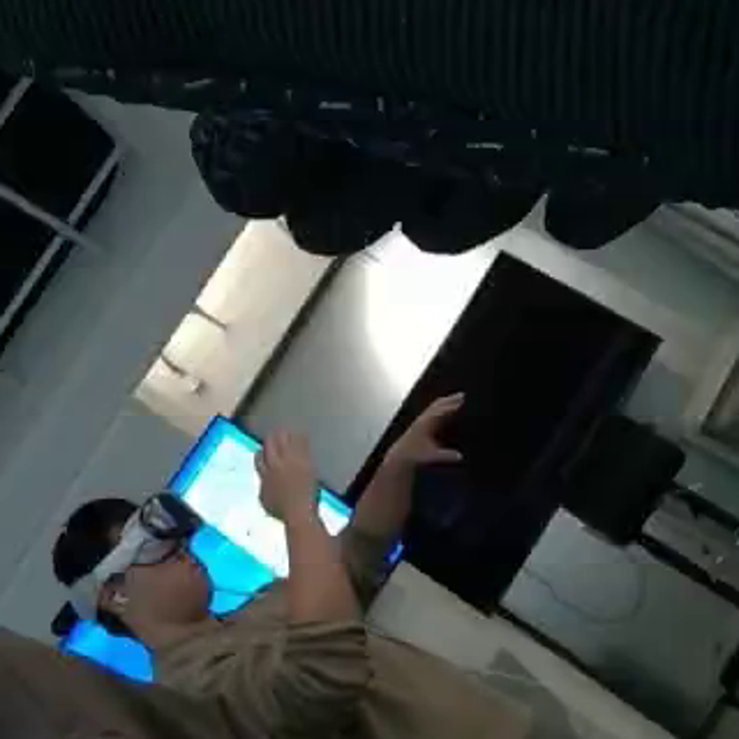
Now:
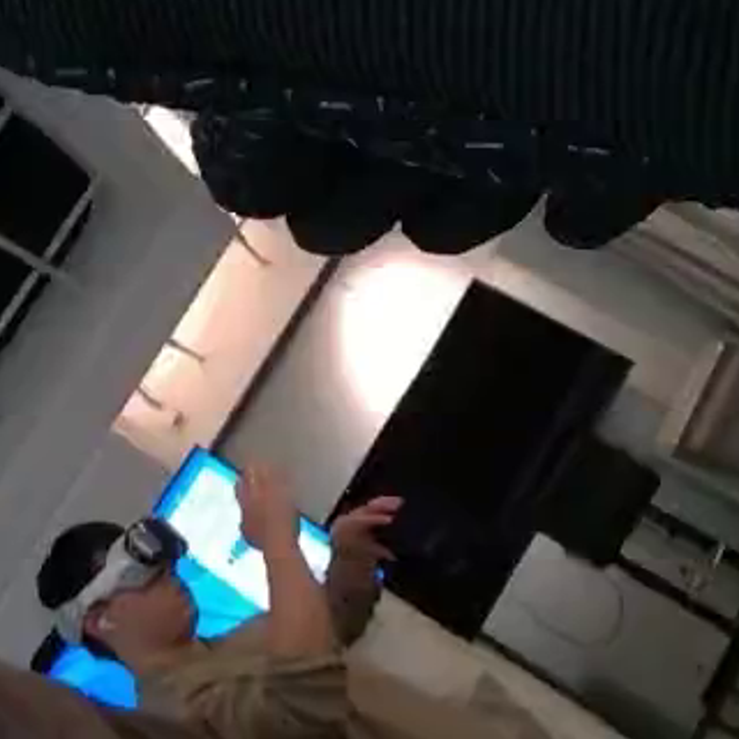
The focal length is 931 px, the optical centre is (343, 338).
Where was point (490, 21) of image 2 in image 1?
on the gripper
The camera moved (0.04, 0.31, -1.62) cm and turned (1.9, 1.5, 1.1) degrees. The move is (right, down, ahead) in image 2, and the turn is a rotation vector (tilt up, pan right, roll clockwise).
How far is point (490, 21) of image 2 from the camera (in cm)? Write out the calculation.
In image 1: it moves with the camera, so can't triangulate
Depth by eye: about 7.1 cm
